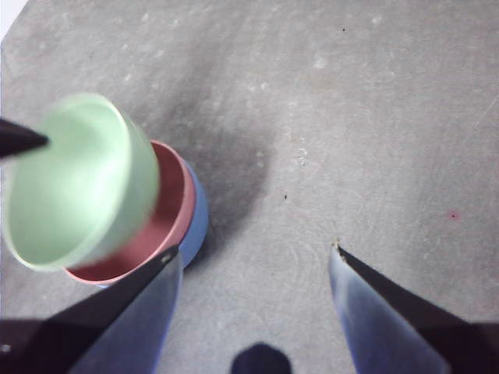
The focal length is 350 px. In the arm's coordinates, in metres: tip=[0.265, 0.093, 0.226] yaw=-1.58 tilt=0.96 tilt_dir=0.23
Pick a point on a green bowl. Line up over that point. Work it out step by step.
Green bowl: pixel (73, 180)
Where the gripper would land: (332, 336)
Offset right in the image: about -0.212 m
Offset up in the image: about 0.130 m
Image right, in the arm's axes = (cos(yaw), sin(yaw)) = (cos(-1.58), sin(-1.58)) = (-0.009, -1.000)
Image up, in the arm's axes = (-sin(yaw), cos(yaw)) = (1.000, -0.009)
Move = offset right * image right + offset up * image up = -0.212 * (-0.009, -1.000) + 0.130 * (1.000, -0.009) = (0.132, 0.211) m
Goal = tip + move = (0.265, 0.093) + (0.132, 0.211) = (0.397, 0.304) m
Length of the move = sqrt(0.132^2 + 0.211^2) = 0.249 m
Lined up to begin with (within 0.02 m)? 0.249 >= 0.02, so no
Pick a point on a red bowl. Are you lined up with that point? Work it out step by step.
Red bowl: pixel (168, 209)
Where the gripper would land: (332, 336)
Offset right in the image: about -0.125 m
Offset up in the image: about 0.100 m
Image right, in the arm's axes = (cos(yaw), sin(yaw)) = (cos(-1.58), sin(-1.58)) = (-0.009, -1.000)
Image up, in the arm's axes = (-sin(yaw), cos(yaw)) = (1.000, -0.009)
Move = offset right * image right + offset up * image up = -0.125 * (-0.009, -1.000) + 0.100 * (1.000, -0.009) = (0.101, 0.124) m
Goal = tip + move = (0.265, 0.093) + (0.101, 0.124) = (0.366, 0.217) m
Length of the move = sqrt(0.101^2 + 0.124^2) = 0.160 m
Lined up (within 0.02 m)? 0.160 >= 0.02, so no
